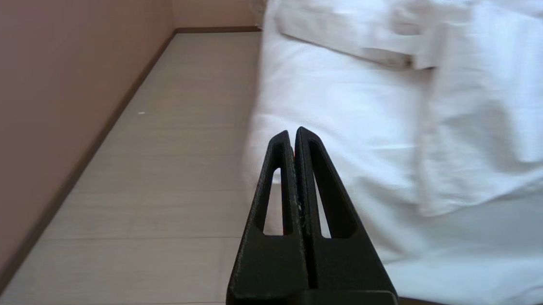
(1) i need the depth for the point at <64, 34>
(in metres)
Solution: Roughly 1.093 metres.
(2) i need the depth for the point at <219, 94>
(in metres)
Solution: Roughly 1.649 metres.
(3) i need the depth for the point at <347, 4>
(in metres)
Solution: Roughly 0.548 metres.
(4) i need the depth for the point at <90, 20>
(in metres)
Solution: Roughly 1.254 metres.
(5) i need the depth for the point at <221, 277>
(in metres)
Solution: Roughly 0.840 metres.
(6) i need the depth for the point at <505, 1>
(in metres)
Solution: Roughly 0.417 metres.
